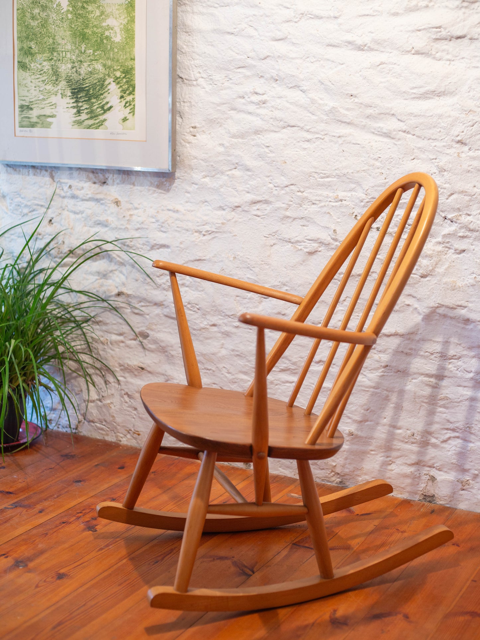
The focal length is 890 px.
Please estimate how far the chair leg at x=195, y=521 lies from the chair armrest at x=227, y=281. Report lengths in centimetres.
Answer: 55.5 cm
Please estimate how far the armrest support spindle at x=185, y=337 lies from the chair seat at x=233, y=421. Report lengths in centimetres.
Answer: 27.6 cm
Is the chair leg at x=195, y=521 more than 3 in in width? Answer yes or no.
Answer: No
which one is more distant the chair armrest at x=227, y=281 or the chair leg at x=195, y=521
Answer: The chair armrest
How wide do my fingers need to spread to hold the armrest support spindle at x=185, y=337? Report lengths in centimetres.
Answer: 2.4 cm
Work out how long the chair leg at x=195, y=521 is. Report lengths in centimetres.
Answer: 27.7 cm
